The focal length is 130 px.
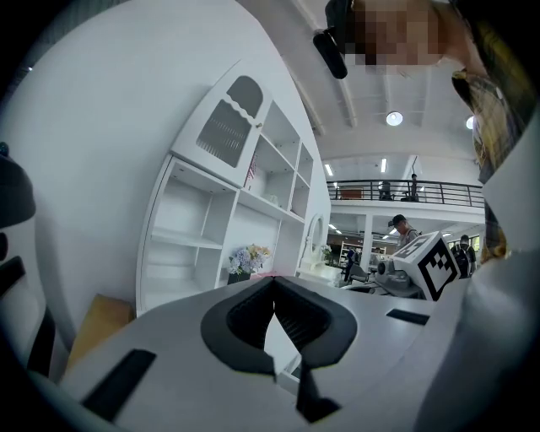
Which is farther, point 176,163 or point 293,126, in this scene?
point 293,126

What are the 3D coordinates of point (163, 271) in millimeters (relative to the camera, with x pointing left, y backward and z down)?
(505, -460, 267)

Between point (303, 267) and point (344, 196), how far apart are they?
4.113m

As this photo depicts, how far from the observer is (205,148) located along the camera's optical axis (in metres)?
0.376

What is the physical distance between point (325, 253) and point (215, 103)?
89.85 inches

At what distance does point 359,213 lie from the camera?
3.729m

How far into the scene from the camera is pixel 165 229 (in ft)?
1.540

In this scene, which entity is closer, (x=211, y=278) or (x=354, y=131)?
(x=211, y=278)

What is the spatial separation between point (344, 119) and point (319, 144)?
1.589m

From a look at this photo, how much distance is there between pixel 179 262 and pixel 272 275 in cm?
70.2

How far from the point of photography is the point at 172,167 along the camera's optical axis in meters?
0.318

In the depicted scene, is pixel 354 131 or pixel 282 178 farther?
pixel 354 131

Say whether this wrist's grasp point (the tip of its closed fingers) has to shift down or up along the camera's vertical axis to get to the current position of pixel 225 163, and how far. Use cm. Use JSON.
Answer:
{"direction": "up", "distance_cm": 24.5}

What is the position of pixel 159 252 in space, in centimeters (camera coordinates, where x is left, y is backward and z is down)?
(50.7, -45.8, 17.5)

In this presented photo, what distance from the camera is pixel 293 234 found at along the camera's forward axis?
108.0 centimetres

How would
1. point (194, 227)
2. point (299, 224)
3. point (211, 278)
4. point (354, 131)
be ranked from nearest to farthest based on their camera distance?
1. point (211, 278)
2. point (194, 227)
3. point (299, 224)
4. point (354, 131)

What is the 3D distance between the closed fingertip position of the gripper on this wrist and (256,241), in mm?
879

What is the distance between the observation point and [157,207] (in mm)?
294

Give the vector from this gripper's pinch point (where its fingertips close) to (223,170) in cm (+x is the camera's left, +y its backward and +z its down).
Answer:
(18.5, -32.8, -21.7)

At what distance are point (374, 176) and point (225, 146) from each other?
22.162 feet

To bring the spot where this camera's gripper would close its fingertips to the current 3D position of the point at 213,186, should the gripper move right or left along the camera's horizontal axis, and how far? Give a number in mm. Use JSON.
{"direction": "left", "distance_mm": 248}

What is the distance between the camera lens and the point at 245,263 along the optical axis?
55.0cm

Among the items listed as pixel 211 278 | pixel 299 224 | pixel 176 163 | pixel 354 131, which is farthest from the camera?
pixel 354 131

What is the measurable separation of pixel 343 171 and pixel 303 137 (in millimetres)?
5131

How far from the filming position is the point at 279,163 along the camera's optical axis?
82.1cm

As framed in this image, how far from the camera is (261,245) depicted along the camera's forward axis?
99.8cm

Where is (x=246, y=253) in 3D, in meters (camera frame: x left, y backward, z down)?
(0.112, -0.565, 0.180)
